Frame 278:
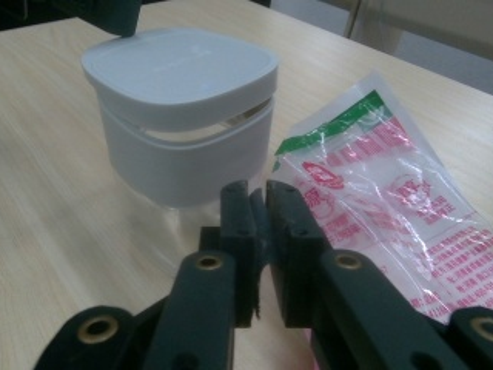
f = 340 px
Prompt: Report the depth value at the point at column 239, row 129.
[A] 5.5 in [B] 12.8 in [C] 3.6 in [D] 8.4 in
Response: A

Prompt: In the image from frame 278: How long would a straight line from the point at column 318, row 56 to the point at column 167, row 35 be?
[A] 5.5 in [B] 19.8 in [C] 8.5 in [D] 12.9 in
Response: D

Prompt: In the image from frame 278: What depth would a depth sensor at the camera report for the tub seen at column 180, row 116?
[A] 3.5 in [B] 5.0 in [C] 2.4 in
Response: B

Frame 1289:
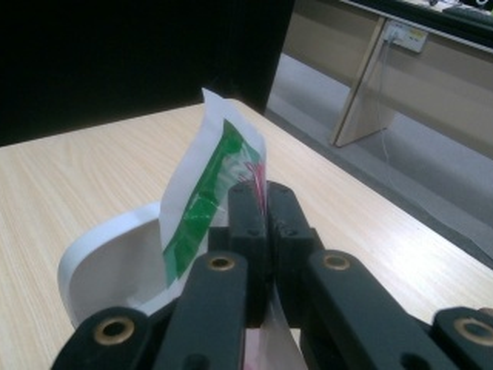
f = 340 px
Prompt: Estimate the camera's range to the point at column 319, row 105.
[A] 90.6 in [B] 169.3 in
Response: A

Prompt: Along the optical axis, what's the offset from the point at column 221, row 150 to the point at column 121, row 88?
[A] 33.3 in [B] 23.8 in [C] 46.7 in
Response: A

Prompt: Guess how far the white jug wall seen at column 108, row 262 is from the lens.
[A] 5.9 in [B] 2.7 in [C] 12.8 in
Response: A

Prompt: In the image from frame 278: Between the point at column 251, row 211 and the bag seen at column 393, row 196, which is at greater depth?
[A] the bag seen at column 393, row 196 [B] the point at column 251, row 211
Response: A

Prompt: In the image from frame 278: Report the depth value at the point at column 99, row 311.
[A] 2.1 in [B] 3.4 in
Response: A

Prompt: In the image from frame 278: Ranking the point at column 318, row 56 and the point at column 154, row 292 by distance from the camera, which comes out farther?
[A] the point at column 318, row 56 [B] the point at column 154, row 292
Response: A

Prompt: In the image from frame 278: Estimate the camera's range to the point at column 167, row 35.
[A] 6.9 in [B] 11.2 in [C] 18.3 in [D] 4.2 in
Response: A

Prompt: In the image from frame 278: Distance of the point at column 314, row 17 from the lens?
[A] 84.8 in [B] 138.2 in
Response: A

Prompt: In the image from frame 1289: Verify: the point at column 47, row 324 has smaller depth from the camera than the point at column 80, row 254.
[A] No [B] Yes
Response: A

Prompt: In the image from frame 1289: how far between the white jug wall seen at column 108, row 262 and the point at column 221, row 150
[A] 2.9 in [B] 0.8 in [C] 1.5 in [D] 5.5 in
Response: A

